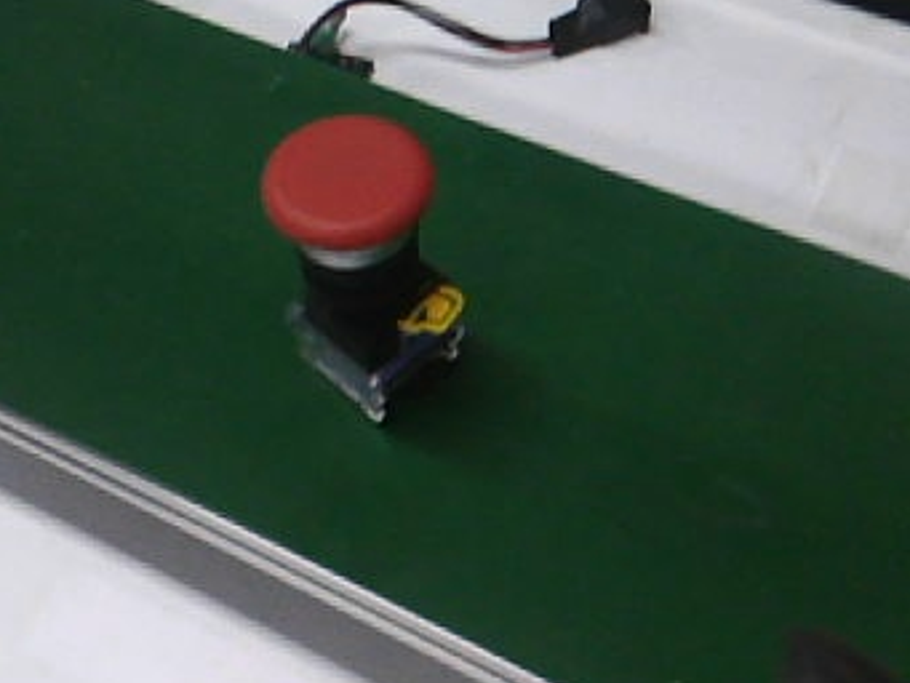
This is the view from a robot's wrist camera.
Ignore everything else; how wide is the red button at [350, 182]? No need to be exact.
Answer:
4cm
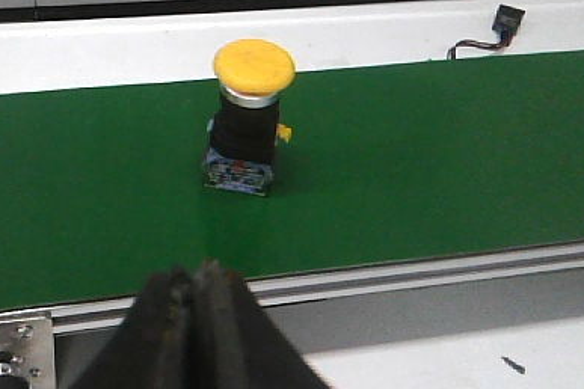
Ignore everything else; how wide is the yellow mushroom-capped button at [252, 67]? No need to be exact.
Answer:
4cm
